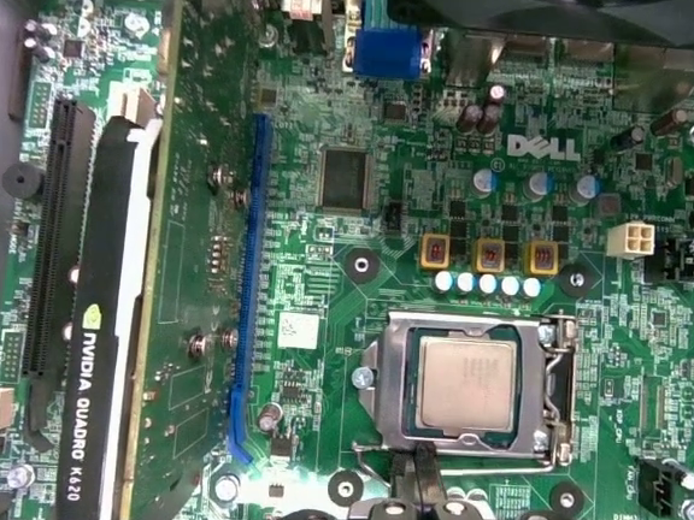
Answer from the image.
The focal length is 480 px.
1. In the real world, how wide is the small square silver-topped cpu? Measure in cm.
3.2
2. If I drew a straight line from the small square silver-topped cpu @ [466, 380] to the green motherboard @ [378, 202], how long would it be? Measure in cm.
6.7
